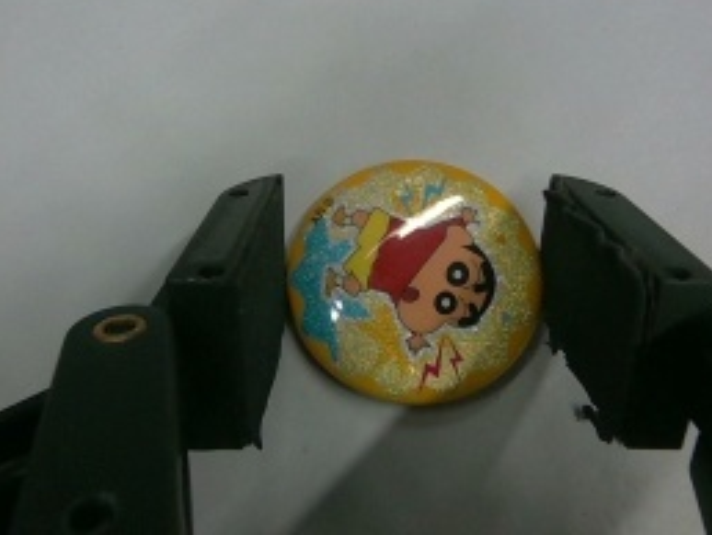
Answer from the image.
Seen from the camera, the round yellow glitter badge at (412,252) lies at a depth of 0.092 m.
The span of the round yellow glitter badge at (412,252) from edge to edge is 0.039 m.
